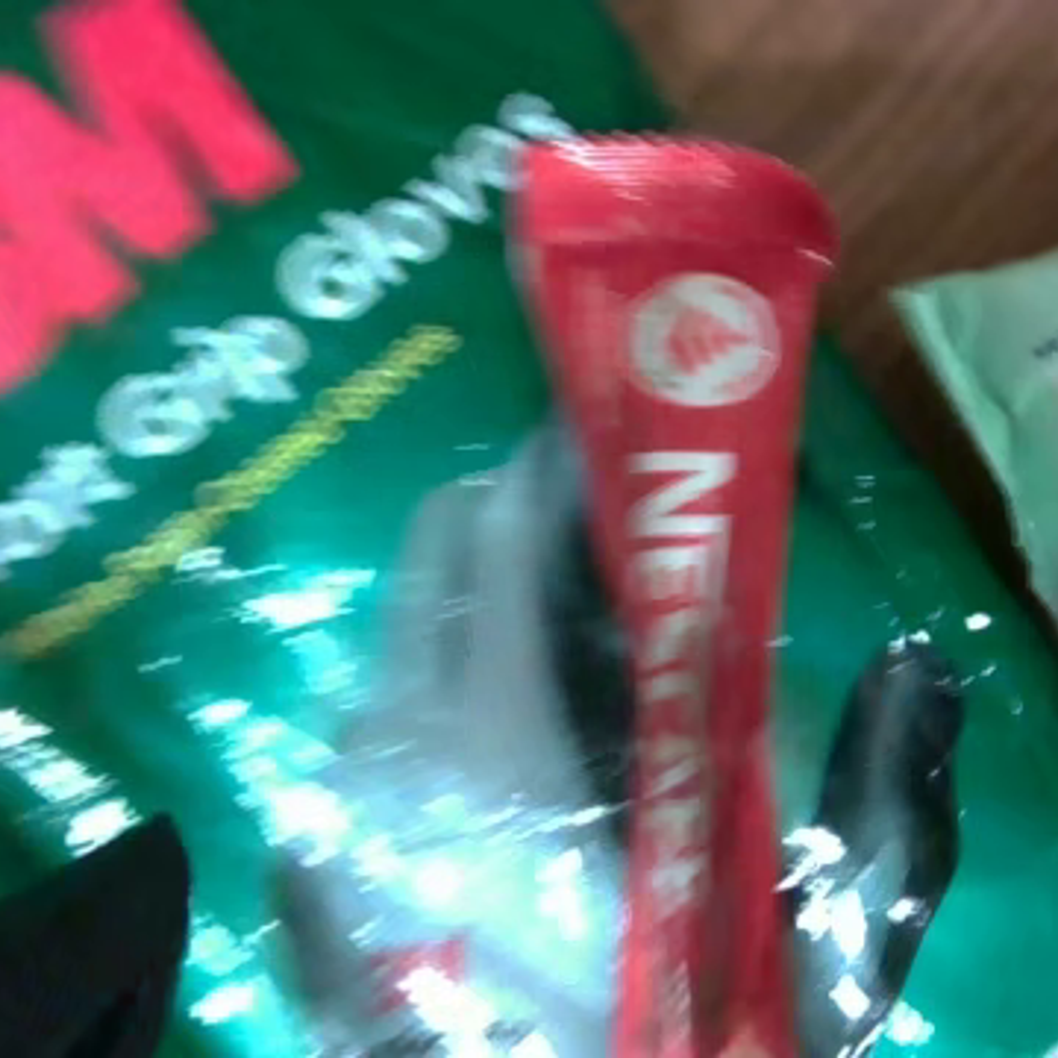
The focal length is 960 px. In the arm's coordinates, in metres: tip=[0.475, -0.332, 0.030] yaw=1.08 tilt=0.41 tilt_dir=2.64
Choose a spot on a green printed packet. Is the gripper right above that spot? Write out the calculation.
Green printed packet: at (127, 351)
Where the gripper would land: (641, 817)
Offset right in the image ≈ -0.062 m
Offset up in the image ≈ 0.055 m
Image right, in the arm's axes = (cos(yaw), sin(yaw)) = (cos(1.08), sin(1.08)) = (0.471, 0.882)
Image up, in the arm's axes = (-sin(yaw), cos(yaw)) = (-0.882, 0.471)
Move = offset right * image right + offset up * image up = -0.062 * (0.471, 0.882) + 0.055 * (-0.882, 0.471) = (-0.078, -0.029) m
Target = tip + move = (0.475, -0.332) + (-0.078, -0.029) = (0.397, -0.361) m
Distance to move = sqrt((-0.078)^2 + (-0.029)^2) = 0.083 m
Lined up (within 0.02 m)? 0.083 >= 0.02, so no
